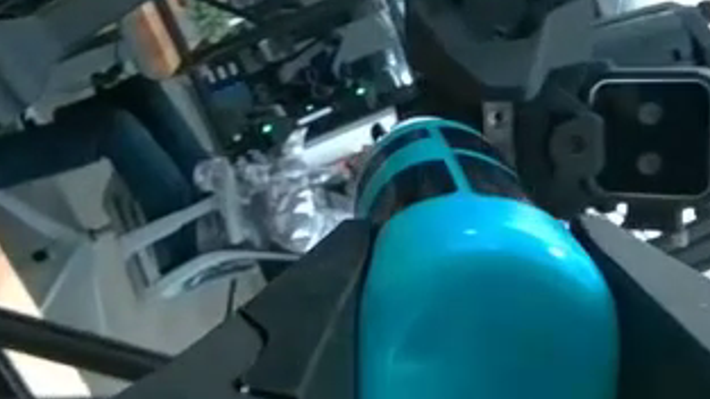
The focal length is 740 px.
Camera distance of the spot at <51, 196> in centimetres?
248 cm

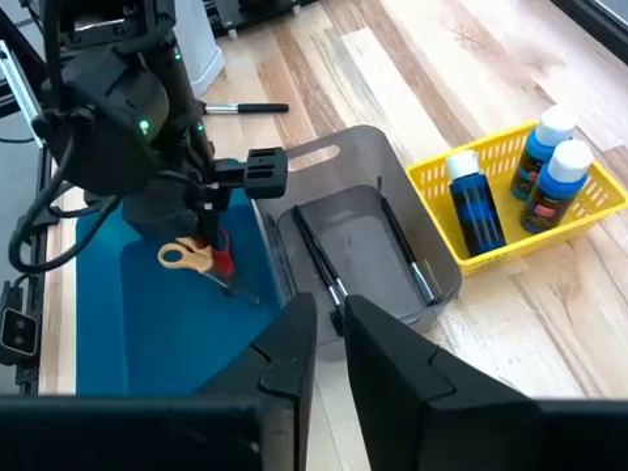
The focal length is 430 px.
Camera distance of the spot at <420, 295> in centimetres?
40 cm

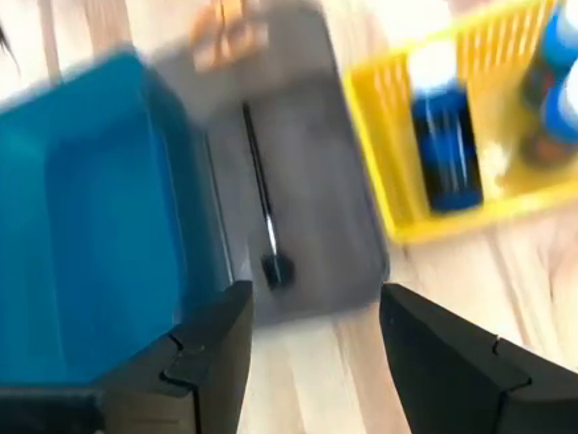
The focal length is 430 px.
Camera distance of the spot at <320, 122> in centimetres?
34 cm

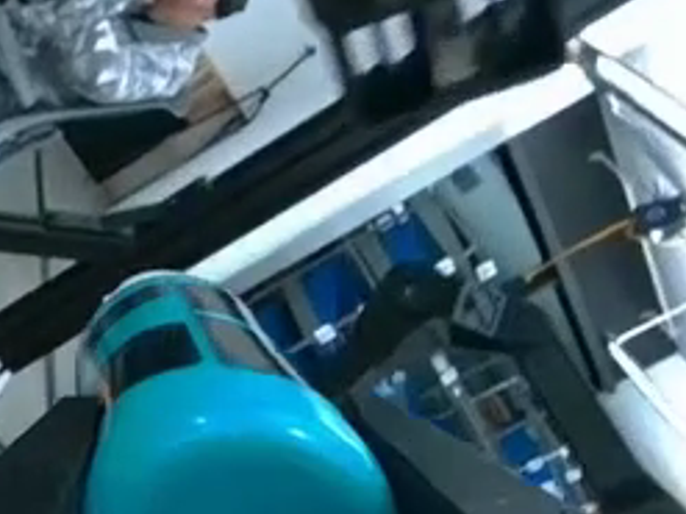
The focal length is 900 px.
Camera distance of the spot at <101, 48> in centimetres?
203 cm

